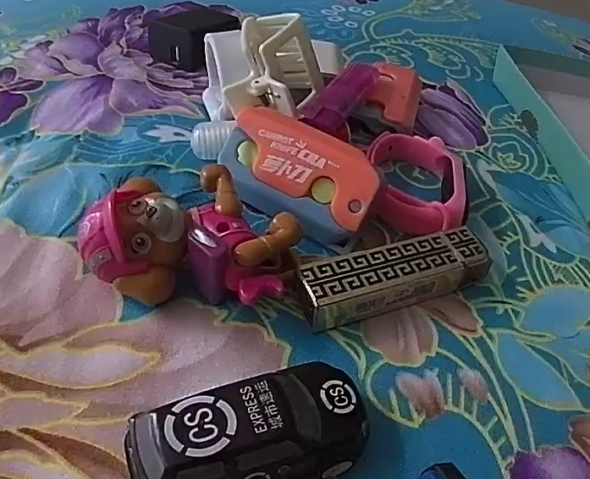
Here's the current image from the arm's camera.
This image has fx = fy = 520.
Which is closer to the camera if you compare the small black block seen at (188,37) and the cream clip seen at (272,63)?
cream clip
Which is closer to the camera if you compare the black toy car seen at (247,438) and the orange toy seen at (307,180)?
black toy car
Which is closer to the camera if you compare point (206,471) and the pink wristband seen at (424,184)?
point (206,471)
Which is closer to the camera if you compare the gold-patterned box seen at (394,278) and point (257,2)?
gold-patterned box seen at (394,278)
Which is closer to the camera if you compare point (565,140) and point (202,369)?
point (202,369)
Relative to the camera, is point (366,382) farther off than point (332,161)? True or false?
False.
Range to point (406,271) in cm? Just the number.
18.7
